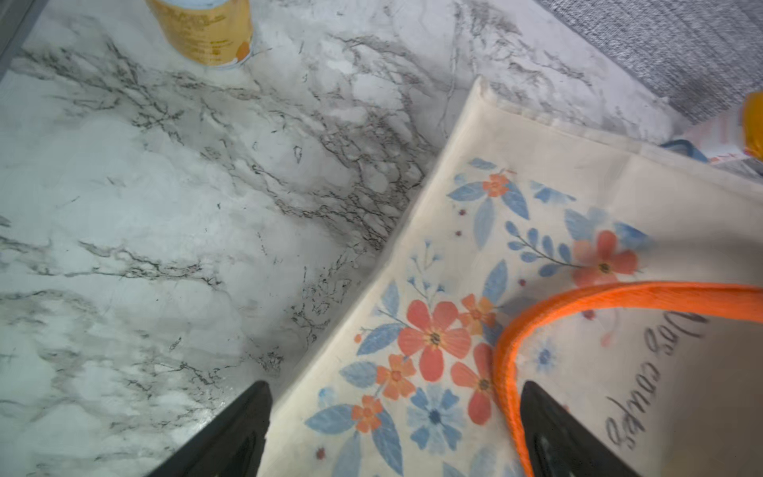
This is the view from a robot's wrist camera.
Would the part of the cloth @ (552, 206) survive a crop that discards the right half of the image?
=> No.
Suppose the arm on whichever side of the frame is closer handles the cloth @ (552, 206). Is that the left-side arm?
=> No.
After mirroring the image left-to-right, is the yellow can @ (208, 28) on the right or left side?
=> Right.
